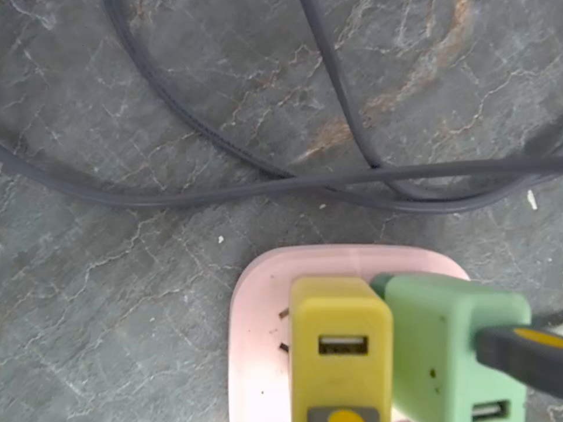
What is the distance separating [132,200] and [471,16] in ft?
0.54

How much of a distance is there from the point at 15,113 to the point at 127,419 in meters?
0.13

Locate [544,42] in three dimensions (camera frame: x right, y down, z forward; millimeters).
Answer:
(118, -70, 186)

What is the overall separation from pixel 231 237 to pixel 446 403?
4.04 inches

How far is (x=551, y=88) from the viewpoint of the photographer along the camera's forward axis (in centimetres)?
18.7

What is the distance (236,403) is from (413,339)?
6.9 cm

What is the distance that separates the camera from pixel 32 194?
0.532 ft

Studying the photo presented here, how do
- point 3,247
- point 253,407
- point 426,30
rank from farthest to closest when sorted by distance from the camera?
point 426,30, point 3,247, point 253,407

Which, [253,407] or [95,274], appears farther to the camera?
[95,274]

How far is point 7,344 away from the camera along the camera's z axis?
0.16 m

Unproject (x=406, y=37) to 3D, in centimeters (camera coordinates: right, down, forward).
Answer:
(5.4, -6.9, 18.0)

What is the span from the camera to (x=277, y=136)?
17.3cm

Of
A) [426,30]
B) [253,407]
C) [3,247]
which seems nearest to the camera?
[253,407]

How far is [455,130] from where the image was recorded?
181mm

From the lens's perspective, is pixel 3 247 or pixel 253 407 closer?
pixel 253 407

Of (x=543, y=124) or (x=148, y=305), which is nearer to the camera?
(x=148, y=305)

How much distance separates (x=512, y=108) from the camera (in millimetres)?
184

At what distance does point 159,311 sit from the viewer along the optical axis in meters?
0.17

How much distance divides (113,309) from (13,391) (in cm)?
5.3

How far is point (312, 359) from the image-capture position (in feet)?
0.32

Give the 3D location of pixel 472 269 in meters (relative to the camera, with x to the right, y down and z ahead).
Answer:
(0.088, 0.026, 0.181)

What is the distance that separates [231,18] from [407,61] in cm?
7.8

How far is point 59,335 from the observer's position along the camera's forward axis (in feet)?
0.53
